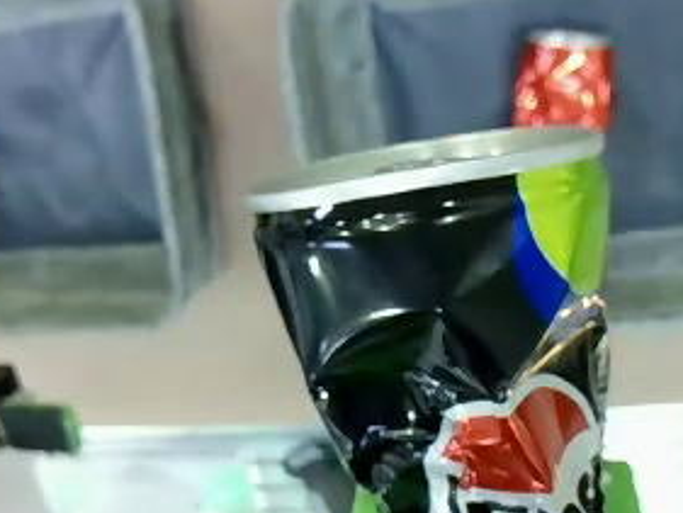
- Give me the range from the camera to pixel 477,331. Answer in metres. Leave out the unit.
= 0.114
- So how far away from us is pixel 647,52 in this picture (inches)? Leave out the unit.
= 20.1
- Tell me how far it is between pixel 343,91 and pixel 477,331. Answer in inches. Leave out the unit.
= 17.6
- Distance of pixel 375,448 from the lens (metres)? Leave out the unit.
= 0.122
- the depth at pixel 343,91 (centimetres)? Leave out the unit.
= 54.8
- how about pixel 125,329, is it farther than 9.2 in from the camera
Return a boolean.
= True
